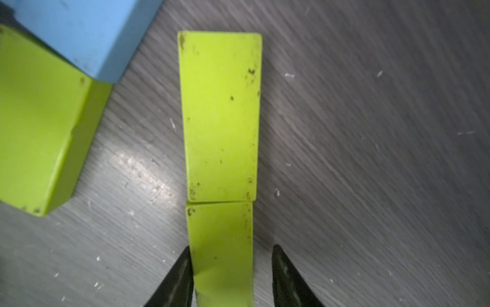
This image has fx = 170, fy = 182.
Lining the jaws up with the longer lime block at <220, 114> requires a translation of 7 millimetres left and 72 millimetres up.
Laterally, the short lime block at <221, 233> lies away from the gripper tips by 8 millimetres left.
